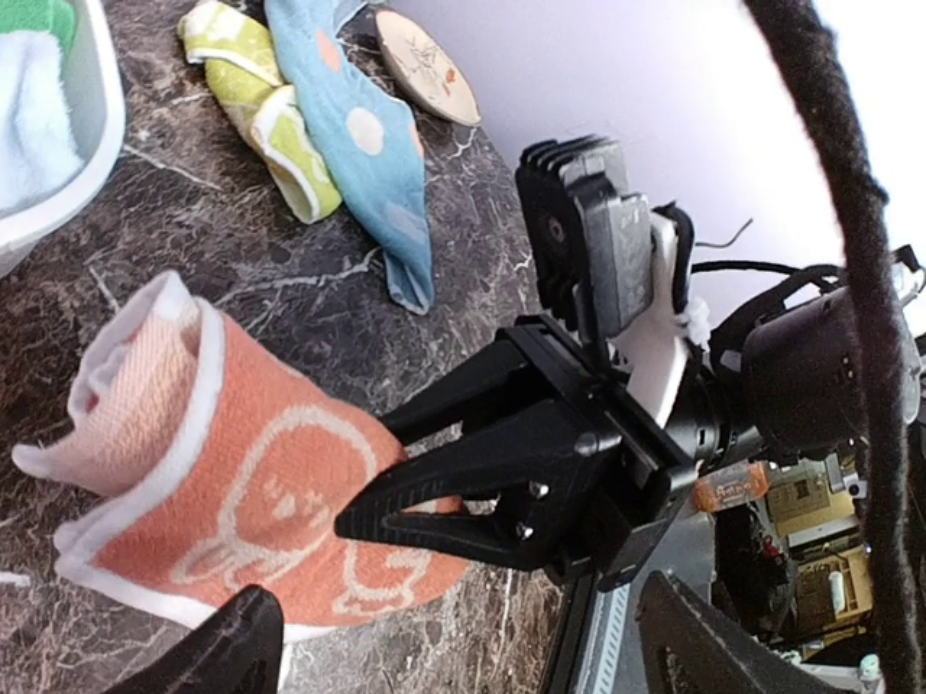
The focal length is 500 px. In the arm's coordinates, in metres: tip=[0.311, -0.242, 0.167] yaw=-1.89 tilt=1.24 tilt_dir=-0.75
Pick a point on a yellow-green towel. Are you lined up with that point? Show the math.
Yellow-green towel: at (223, 39)
Going straight down, the gripper lands at: (186, 610)
Error right in the image ~ -0.111 m, ignoring height (the point only appears right of the landing spot because of the viewpoint)
Error up in the image ~ 0.339 m
Image right, in the arm's axes = (cos(yaw), sin(yaw)) = (cos(-1.89), sin(-1.89)) = (-0.314, -0.949)
Image up, in the arm's axes = (-sin(yaw), cos(yaw)) = (0.949, -0.314)
Move = error right * image right + error up * image up = -0.111 * (-0.314, -0.949) + 0.339 * (0.949, -0.314) = (0.357, -0.001) m
New position = tip + move = (0.311, -0.242) + (0.357, -0.001) = (0.668, -0.243) m
Length of the move = sqrt(0.357**2 + (-0.001)**2) = 0.357 m
Lined up (within 0.02 m)? 0.357 >= 0.02, so no
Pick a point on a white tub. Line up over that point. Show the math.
White tub: at (91, 73)
Going straight down, the gripper lands at: (186, 610)
Error right in the image ~ -0.138 m
Error up in the image ~ 0.166 m
Image right, in the arm's axes = (cos(yaw), sin(yaw)) = (cos(-1.89), sin(-1.89)) = (-0.314, -0.949)
Image up, in the arm's axes = (-sin(yaw), cos(yaw)) = (0.949, -0.314)
Move = error right * image right + error up * image up = -0.138 * (-0.314, -0.949) + 0.166 * (0.949, -0.314) = (0.201, 0.079) m
New position = tip + move = (0.311, -0.242) + (0.201, 0.079) = (0.512, -0.163) m
Length of the move = sqrt(0.201**2 + 0.079**2) = 0.216 m
Already lined up (within 0.02 m)? 0.216 >= 0.02, so no
